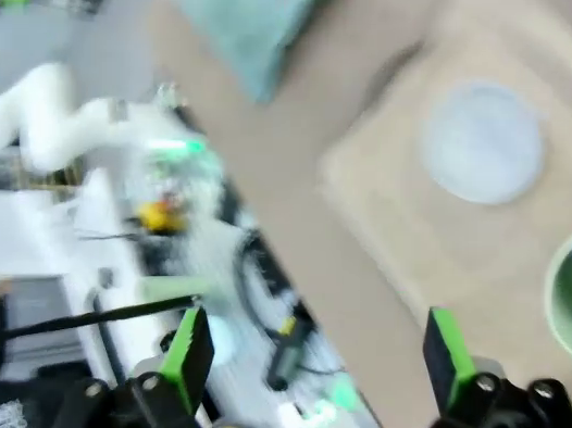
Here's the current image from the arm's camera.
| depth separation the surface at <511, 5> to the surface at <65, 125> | 348 mm |
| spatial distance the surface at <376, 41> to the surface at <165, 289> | 633 mm |
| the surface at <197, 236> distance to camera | 932 mm |
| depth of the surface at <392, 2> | 443 mm |
